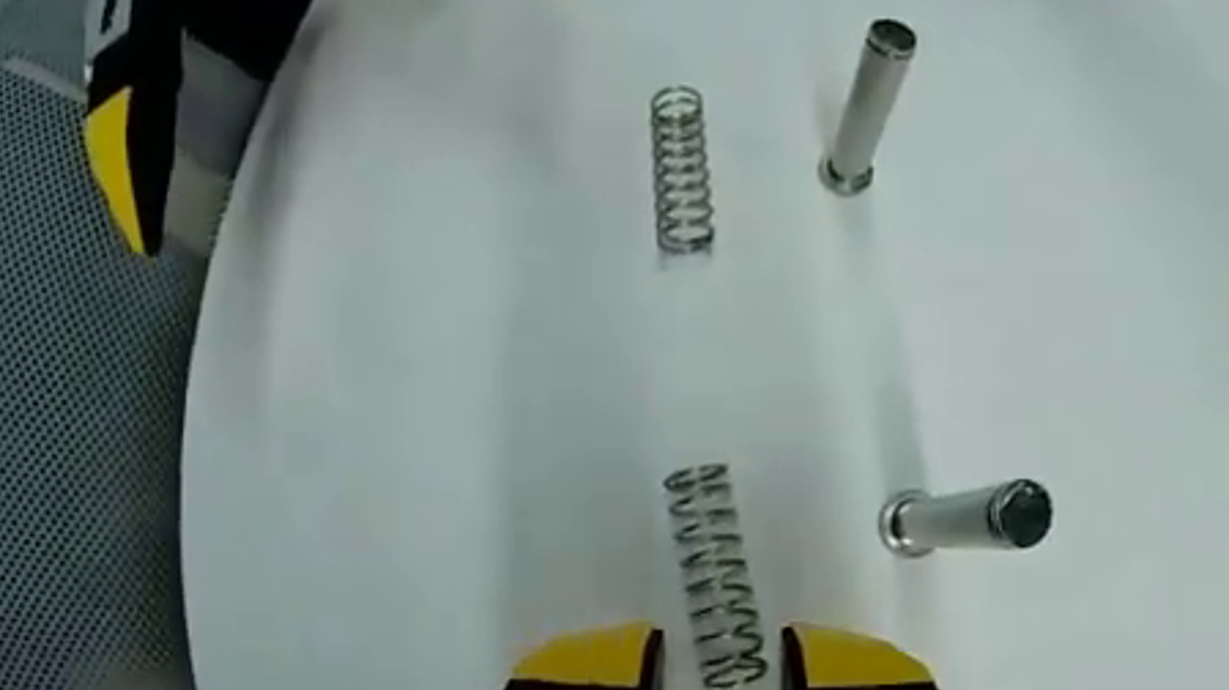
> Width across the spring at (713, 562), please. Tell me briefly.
Probably around 1.7 cm.
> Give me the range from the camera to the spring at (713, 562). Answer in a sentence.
It's 13.1 cm away.
